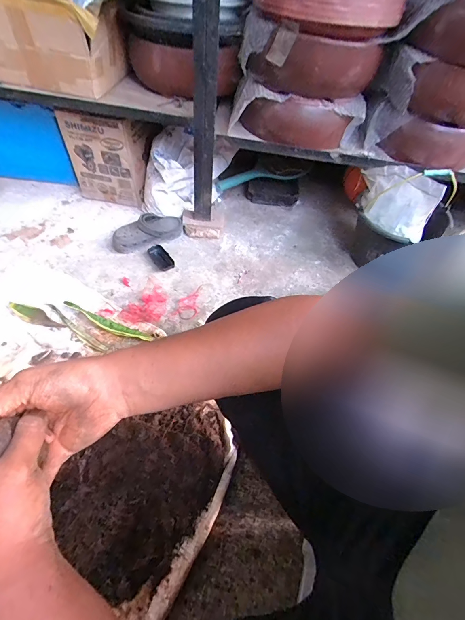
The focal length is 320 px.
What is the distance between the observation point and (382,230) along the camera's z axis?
913 millimetres

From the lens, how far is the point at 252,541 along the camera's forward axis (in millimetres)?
641

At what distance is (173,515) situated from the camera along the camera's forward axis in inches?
25.15

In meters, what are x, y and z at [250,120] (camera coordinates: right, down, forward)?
(0.048, -0.499, 0.854)

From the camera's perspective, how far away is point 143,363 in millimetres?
307

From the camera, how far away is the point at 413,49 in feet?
2.39

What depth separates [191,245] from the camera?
1080mm

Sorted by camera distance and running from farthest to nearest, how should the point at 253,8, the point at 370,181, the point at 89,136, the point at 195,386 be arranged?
1. the point at 89,136
2. the point at 370,181
3. the point at 253,8
4. the point at 195,386

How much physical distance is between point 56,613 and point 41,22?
1.06m

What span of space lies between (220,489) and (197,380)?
1.554 ft

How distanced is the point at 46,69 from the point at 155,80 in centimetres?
27.3

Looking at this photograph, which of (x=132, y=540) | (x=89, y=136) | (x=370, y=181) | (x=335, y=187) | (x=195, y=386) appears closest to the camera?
(x=195, y=386)

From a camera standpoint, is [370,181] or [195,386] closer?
[195,386]

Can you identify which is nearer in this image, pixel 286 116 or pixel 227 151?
pixel 286 116

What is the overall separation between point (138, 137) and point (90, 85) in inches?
8.59

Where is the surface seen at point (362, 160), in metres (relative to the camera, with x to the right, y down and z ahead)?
(0.355, -0.409, 0.887)

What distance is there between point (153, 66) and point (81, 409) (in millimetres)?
968

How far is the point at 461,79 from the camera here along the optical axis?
0.67 metres

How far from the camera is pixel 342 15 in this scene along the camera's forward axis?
63.0 centimetres

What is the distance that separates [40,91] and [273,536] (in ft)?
3.99

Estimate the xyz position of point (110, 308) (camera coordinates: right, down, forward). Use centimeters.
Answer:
(-34.6, -0.5, 92.0)

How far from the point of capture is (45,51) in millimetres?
798
